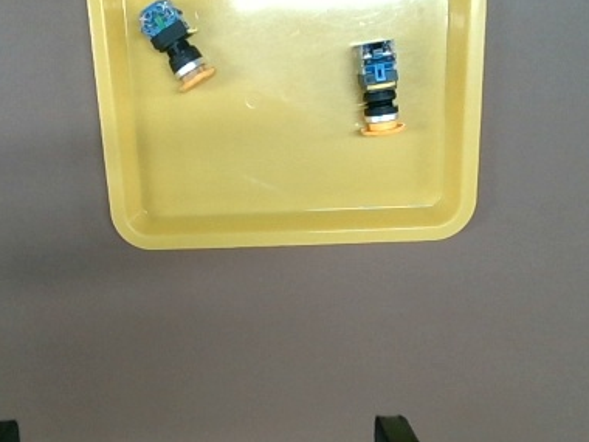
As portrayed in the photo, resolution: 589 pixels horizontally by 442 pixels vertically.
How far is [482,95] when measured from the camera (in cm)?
54.9

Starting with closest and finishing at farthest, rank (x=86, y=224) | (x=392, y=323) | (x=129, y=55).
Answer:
(x=129, y=55) → (x=86, y=224) → (x=392, y=323)

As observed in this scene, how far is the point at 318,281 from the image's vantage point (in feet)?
1.955

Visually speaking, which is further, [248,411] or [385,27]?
[248,411]

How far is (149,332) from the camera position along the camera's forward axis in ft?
1.992

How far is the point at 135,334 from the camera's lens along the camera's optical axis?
60.7 cm

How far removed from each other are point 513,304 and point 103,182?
417 mm

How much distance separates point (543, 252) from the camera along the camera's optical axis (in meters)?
0.593

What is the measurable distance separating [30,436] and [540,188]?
587 millimetres

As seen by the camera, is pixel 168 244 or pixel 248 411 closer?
pixel 168 244

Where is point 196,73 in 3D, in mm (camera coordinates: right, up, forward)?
(-87, 130, 522)

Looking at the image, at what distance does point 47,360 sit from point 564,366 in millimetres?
531

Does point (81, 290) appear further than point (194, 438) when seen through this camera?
No

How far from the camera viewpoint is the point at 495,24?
53.2 cm

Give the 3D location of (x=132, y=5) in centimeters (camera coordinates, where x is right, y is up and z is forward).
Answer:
(-14.4, 19.2, 51.8)

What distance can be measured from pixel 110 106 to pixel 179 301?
20.6 centimetres

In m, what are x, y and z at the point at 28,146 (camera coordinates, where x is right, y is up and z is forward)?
(-0.254, 0.071, 0.550)

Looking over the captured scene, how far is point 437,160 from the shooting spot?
22.30 inches

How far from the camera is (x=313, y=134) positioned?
0.555m

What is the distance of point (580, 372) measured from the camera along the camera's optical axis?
2.072ft

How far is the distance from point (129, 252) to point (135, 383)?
0.148 metres

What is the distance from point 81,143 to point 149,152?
66 mm

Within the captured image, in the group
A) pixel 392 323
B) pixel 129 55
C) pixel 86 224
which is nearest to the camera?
pixel 129 55
